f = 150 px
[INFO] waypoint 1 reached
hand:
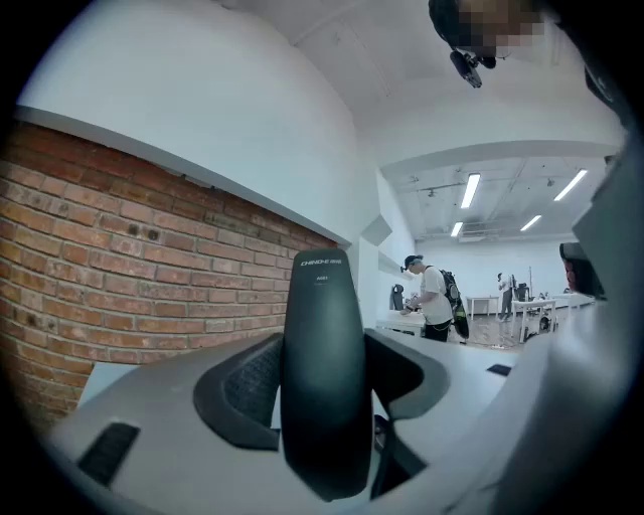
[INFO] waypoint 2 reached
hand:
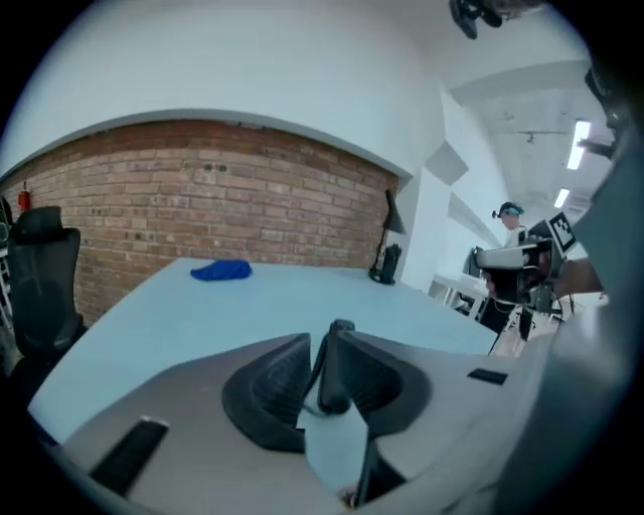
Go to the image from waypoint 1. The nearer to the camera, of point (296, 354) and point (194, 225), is point (296, 354).
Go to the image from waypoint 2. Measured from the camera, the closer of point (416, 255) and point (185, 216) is point (185, 216).
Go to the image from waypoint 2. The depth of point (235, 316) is 33.8 cm.
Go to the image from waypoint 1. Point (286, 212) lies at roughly 66.8 cm from the camera.
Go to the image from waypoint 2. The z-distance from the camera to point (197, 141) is 48.8 cm.
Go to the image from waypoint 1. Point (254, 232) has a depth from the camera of 63.9 cm.
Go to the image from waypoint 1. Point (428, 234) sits 421.9 cm from the camera.
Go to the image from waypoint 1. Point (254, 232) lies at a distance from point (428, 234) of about 517.1 cm.
